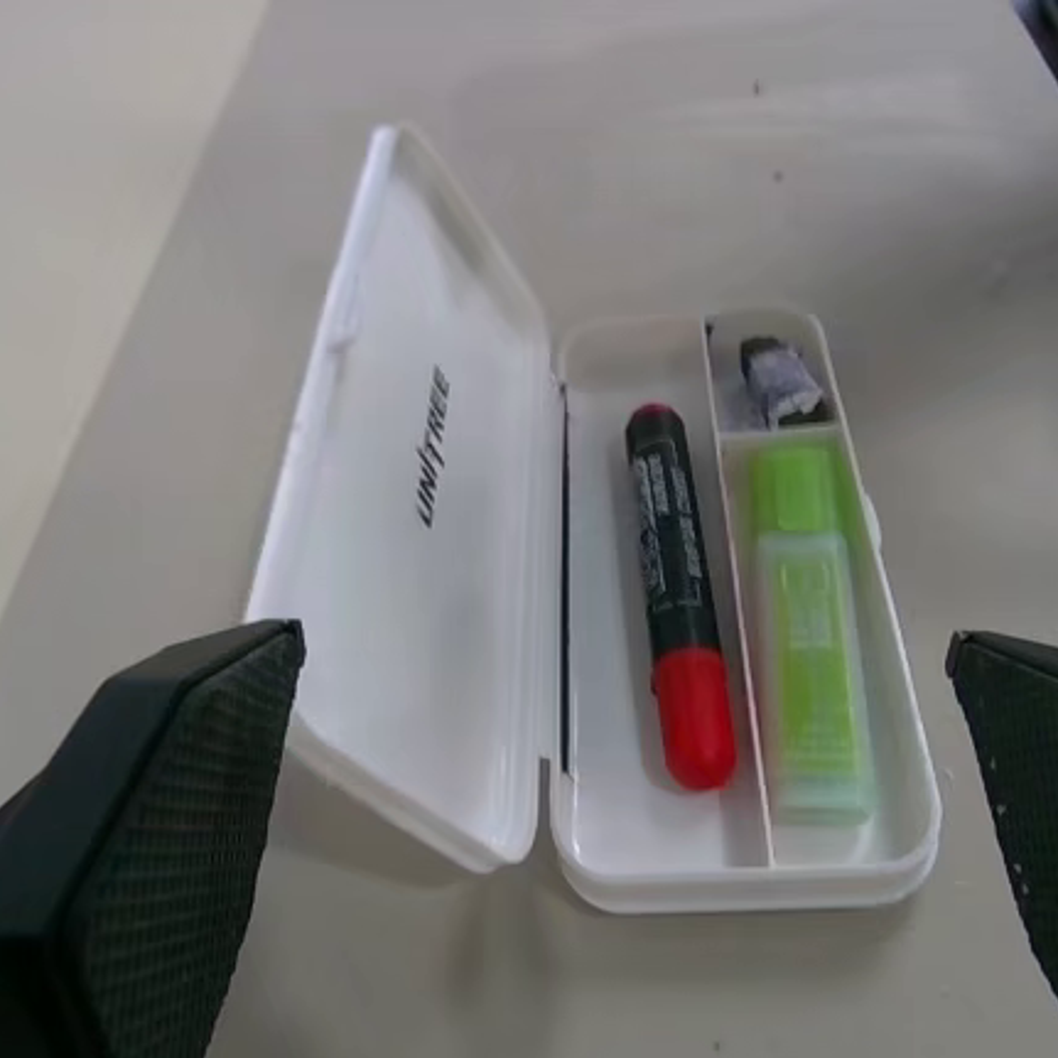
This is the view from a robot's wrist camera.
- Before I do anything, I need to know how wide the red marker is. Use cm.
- 1.6 cm.
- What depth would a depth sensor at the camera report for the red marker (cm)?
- 25.0 cm.
